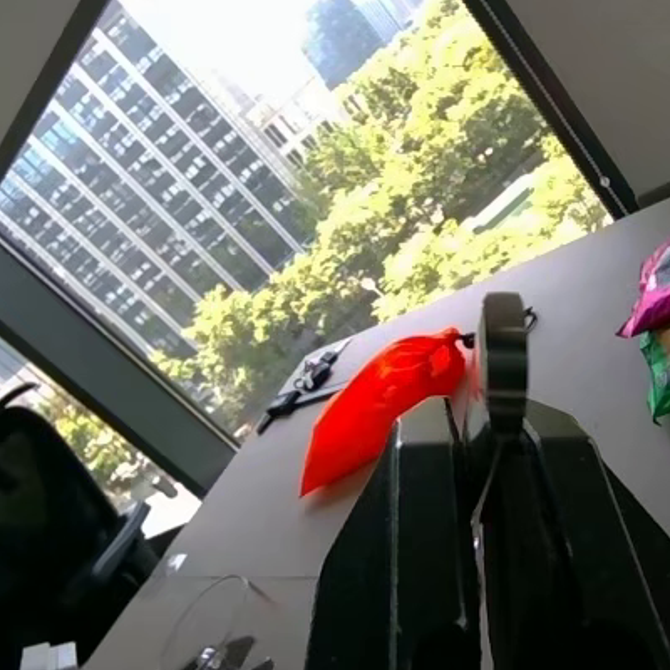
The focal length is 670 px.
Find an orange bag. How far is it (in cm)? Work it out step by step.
Position in the image: (417, 369)
Opposite edges: (303, 469), (460, 333)
Size in pixels = √((460 - 303)² + (469 - 333)²) = 208 px
Actual size ≈ 20.3 cm
Distance = focal length · actual size / size in pixels = 670 · 20.3 / 208 = 65.4 cm
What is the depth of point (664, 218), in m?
0.59
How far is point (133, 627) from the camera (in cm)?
75.8
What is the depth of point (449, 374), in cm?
62.3
